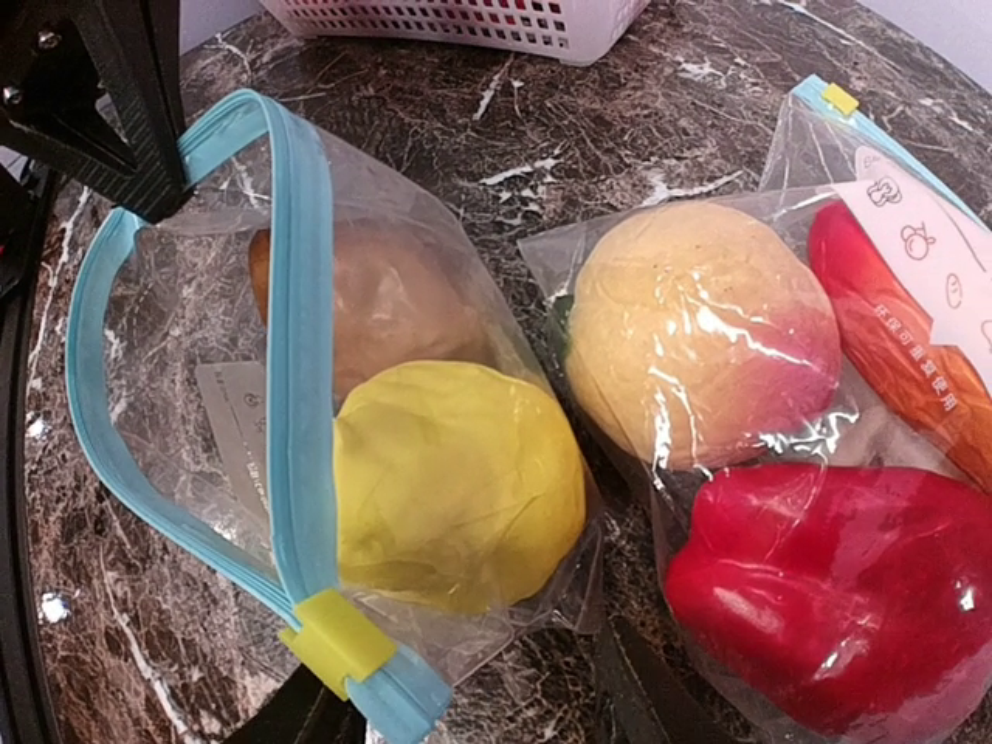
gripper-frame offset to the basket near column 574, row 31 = 5.0 centimetres right, 15.0 centimetres up and 24.5 centimetres forward
